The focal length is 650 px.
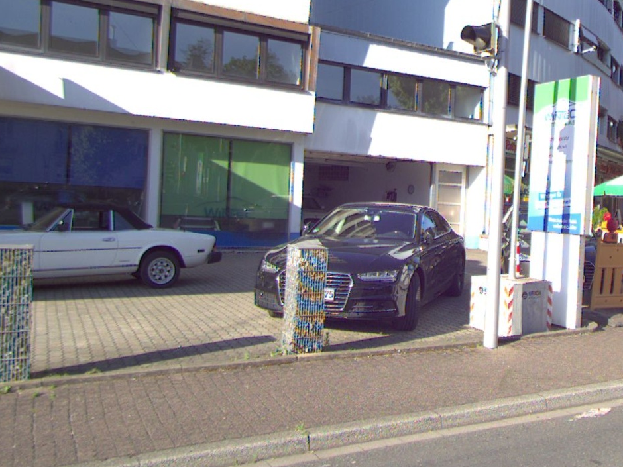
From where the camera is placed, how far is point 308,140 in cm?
1831

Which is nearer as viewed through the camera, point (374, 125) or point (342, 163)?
point (374, 125)

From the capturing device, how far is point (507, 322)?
7295 mm

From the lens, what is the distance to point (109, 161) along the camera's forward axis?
54.5ft

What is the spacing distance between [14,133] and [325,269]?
1130 centimetres

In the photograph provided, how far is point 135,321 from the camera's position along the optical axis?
7674 mm

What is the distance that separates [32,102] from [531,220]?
12.1m

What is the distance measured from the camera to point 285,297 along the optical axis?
6166mm

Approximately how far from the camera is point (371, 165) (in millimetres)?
24767

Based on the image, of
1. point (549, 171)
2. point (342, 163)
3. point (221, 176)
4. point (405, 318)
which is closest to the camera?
point (405, 318)

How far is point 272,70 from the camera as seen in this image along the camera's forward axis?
1971cm

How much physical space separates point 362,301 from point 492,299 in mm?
1435

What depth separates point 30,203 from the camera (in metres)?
16.1

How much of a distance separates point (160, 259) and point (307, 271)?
516 cm

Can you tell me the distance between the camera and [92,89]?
15645 mm

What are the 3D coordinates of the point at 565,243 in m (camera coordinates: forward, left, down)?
(7.72, -3.15, 0.13)

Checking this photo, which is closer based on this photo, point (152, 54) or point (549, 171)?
point (549, 171)

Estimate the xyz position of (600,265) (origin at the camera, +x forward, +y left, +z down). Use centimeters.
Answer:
(874, -408, 44)

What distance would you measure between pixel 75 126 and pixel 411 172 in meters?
11.2

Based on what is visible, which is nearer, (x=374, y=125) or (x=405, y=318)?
(x=405, y=318)

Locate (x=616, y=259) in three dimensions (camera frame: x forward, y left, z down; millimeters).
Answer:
(8841, -4378, 377)

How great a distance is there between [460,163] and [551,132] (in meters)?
13.1

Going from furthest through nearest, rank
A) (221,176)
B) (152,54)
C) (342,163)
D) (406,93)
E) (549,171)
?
1. (342,163)
2. (406,93)
3. (221,176)
4. (152,54)
5. (549,171)
